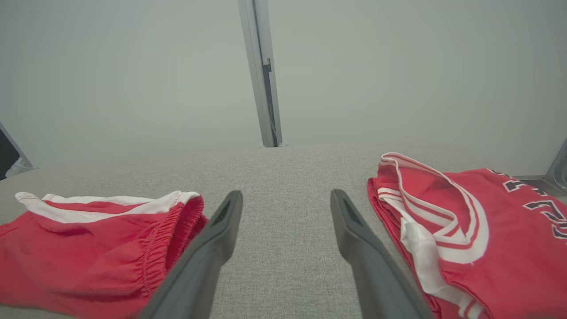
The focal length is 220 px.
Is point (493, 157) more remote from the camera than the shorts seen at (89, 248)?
yes
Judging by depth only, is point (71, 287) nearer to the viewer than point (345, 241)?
no
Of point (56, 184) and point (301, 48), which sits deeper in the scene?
point (301, 48)
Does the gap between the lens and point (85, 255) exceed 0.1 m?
yes
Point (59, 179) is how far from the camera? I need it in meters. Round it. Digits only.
0.43
